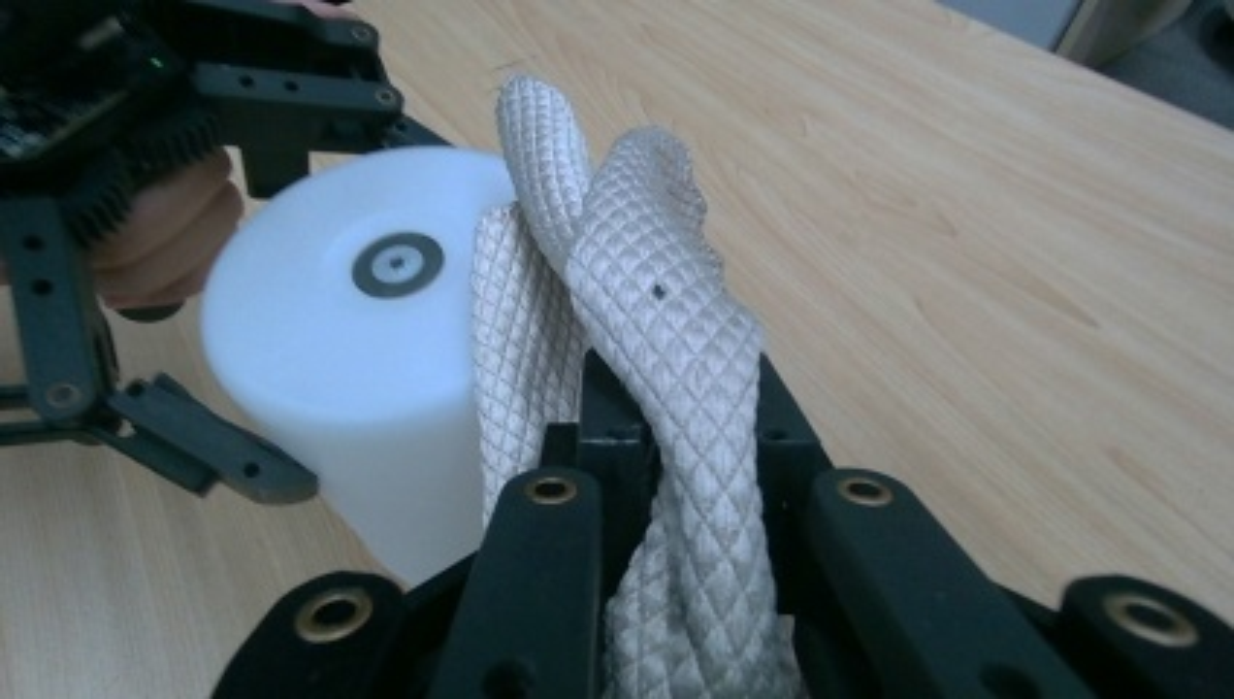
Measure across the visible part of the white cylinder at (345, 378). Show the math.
Real size: about 8.4 cm
Edges: (332, 505), (368, 155)
Apparent size = sqrt((368 - 332)^2 + (505 - 155)^2) = 352 px
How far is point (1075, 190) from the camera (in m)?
0.319
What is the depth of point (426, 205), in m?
0.145
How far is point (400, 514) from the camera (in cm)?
12.8
